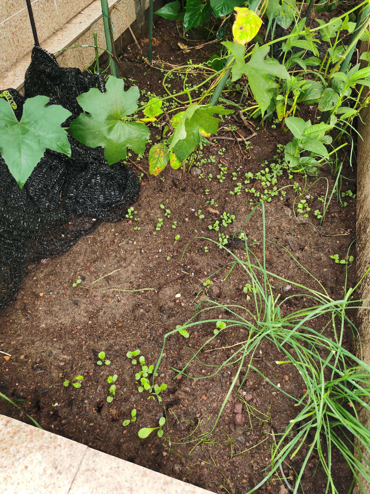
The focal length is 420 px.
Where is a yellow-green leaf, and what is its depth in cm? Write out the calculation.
Pixel: (245, 25)
Edge pixels: (242, 44), (247, 9)
Size in pixels = √((247 - 242)² + (44 - 9)²) = 35 px
Physical size ≈ 7.4 cm
Depth = focal length × physical size / size in pixels = 420 × 7.4 / 35 = 88.8 cm
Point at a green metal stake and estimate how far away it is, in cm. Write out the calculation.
Pixel: (96, 52)
Edge pixels: (95, 31), (97, 73)
Size in pixels = √((97 - 95)² + (73 - 31)²) = 42 px
Physical size ≈ 10.6 cm
Depth = focal length × physical size / size in pixels = 420 × 10.6 / 42 = 106.0 cm
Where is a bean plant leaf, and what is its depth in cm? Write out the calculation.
Pixel: (110, 121)
Edge pixels: (95, 87), (125, 157)
Size in pixels = √((125 - 95)² + (157 - 87)²) = 76 px
Physical size ≈ 16.1 cm
Depth = focal length × physical size / size in pixels = 420 × 16.1 / 76 = 89.0 cm
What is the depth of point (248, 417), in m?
0.83
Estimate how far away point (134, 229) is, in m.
1.05
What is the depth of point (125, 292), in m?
0.97
